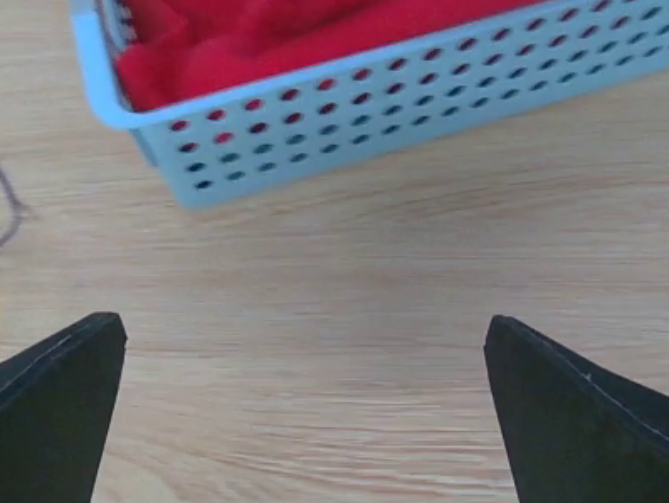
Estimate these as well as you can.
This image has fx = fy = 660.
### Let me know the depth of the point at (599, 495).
~9.4 cm

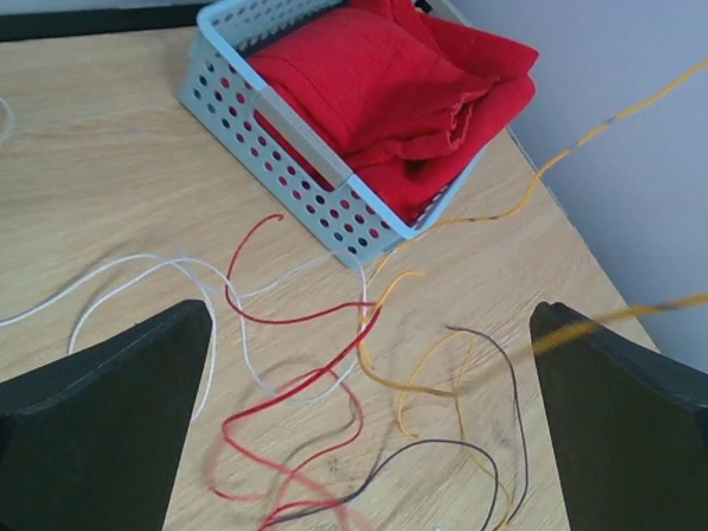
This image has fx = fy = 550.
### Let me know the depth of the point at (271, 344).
~37.3 cm

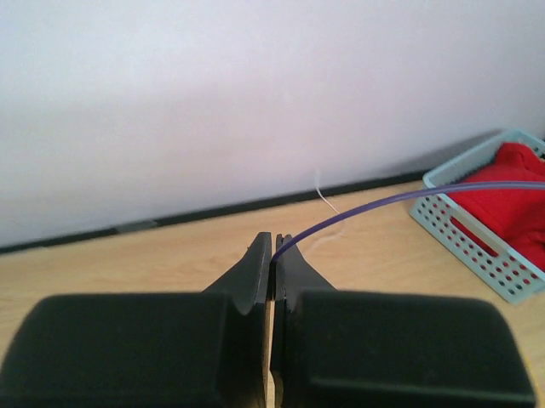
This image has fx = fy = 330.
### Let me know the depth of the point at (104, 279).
~42.2 cm

